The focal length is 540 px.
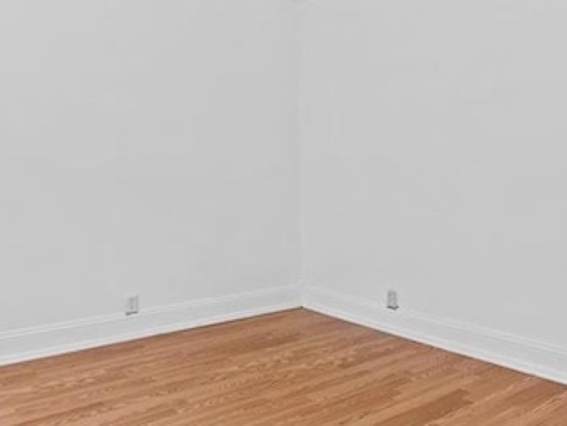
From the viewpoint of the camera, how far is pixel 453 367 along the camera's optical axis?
319 cm

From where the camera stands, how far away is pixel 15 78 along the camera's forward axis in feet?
10.0

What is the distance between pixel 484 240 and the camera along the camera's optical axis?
3.34 meters

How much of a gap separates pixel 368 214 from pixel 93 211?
1.96 meters

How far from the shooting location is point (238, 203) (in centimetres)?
416

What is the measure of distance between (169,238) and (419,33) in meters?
2.21

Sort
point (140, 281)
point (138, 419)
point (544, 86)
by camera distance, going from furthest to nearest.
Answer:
point (140, 281) > point (544, 86) > point (138, 419)

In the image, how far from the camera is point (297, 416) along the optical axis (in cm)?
252

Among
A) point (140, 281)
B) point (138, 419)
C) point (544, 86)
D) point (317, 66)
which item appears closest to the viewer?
point (138, 419)

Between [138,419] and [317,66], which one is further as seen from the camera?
[317,66]

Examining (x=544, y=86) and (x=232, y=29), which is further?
(x=232, y=29)

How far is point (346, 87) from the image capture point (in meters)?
4.11

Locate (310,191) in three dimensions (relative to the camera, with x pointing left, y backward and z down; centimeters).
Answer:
(-21, -446, -19)

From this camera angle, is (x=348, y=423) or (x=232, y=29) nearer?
(x=348, y=423)

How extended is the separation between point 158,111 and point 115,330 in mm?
1526

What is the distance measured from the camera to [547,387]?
2930mm

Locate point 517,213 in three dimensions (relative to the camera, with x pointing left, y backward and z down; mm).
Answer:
(-1325, -3190, -8)

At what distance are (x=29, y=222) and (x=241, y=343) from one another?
1.54 metres

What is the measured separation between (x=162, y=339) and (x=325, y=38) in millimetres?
2608

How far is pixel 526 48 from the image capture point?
3.09 m

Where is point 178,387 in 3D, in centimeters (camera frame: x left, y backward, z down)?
(56, -282, 91)

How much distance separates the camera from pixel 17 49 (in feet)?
10.0

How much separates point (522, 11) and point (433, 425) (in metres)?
2.27
